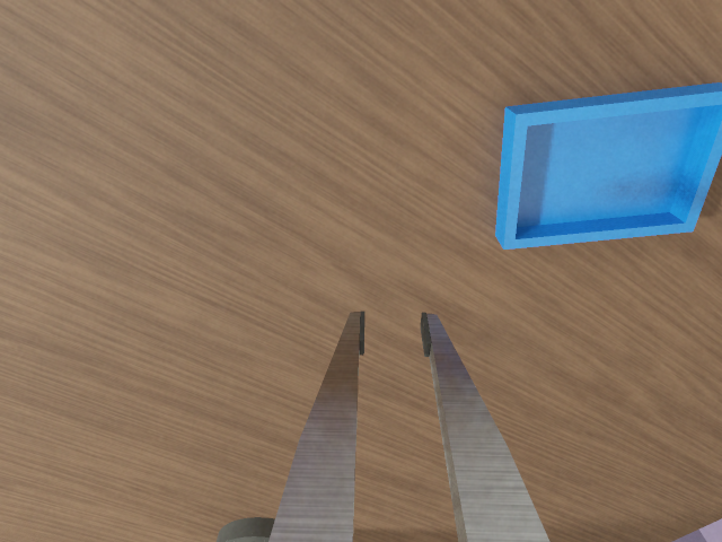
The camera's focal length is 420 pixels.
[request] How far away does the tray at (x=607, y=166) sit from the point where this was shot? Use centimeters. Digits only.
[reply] 20.9
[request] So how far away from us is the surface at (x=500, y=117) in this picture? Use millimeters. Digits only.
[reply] 198
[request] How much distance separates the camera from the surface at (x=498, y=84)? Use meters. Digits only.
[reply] 0.190
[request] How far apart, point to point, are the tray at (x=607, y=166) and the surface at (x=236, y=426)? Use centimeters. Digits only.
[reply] 30.2
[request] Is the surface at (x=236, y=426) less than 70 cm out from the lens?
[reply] Yes.
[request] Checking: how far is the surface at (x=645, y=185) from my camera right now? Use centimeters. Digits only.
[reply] 21.5
